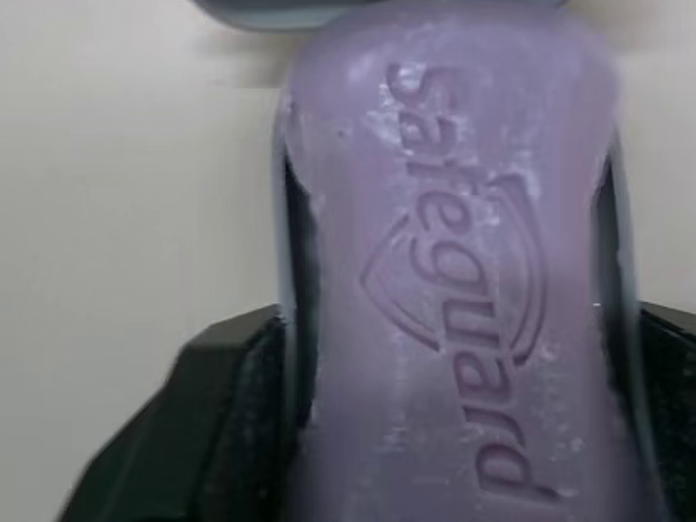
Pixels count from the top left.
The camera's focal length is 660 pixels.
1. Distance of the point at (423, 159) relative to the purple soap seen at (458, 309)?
19 mm
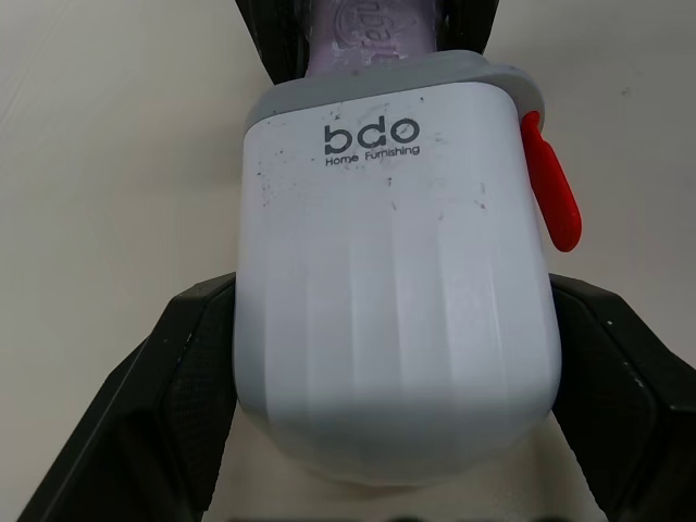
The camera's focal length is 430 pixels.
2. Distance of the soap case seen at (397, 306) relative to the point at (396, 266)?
7 mm
